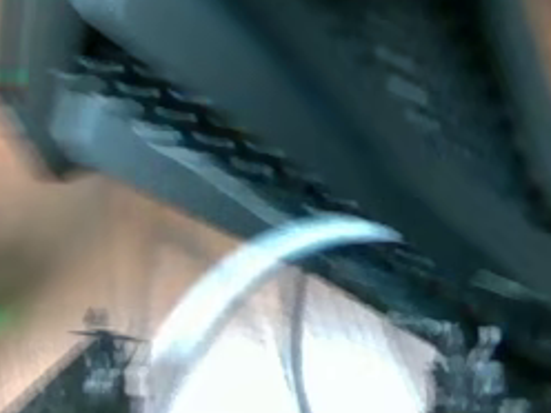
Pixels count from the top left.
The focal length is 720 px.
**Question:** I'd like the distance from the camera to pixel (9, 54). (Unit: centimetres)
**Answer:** The camera is separated from pixel (9, 54) by 10.7 cm.

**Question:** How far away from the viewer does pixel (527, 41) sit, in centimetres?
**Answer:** The distance between the lens and pixel (527, 41) is 10.3 cm.

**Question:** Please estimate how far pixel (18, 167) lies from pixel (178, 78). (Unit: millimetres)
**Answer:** Measured point to point, pixel (18, 167) and pixel (178, 78) are 413 mm apart.

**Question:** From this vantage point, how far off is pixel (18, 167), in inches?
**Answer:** Pixel (18, 167) appears at a camera distance of 18.3 in.

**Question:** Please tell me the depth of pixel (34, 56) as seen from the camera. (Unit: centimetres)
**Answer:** Measured from the camera, pixel (34, 56) is 10.3 cm away.

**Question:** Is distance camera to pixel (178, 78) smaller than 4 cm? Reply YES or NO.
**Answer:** NO.

